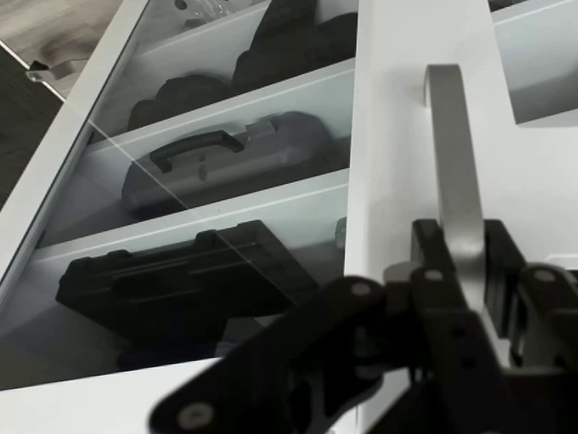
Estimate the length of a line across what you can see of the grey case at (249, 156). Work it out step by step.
Physical span ≈ 34.8 cm
Edges: (122, 189), (331, 136)
Span in the image = √((331 - 122)² + (189 - 136)²) = 216 px
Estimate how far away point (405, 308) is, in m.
0.122
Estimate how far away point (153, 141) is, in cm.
80.3
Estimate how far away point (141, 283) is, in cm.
65.6
